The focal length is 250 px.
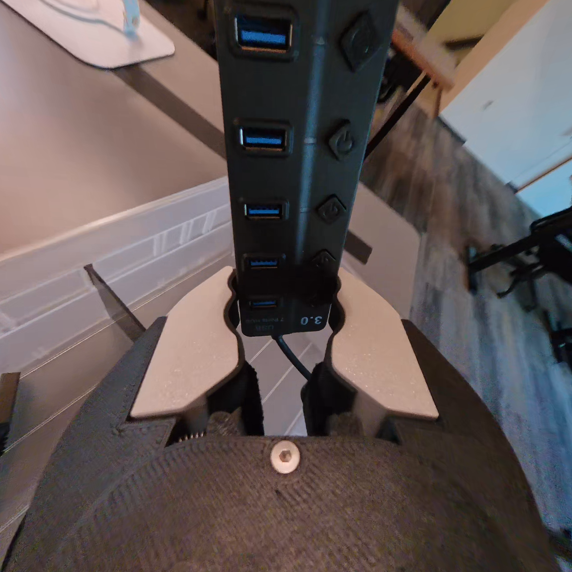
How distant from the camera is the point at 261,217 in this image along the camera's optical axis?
90mm

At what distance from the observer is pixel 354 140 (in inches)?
3.09

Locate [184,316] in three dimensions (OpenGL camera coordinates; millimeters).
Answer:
(-37, -11, -91)

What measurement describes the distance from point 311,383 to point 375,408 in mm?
192

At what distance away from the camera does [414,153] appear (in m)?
2.643

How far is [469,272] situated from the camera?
201.2 centimetres

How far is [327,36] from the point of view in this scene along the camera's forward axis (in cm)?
6.3

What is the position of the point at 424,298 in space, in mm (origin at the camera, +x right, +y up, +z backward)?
(907, -81, -1623)

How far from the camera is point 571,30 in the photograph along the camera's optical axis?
2612mm

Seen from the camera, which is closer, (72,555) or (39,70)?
(72,555)

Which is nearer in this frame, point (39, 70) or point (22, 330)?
point (22, 330)

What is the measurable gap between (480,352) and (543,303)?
4.907 feet

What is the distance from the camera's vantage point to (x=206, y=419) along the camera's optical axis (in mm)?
66

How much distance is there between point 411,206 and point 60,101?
2285mm

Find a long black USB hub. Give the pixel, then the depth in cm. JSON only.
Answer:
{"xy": [277, 134], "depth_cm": 7.4}

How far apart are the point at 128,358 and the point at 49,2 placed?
1.661ft

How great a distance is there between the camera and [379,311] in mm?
96
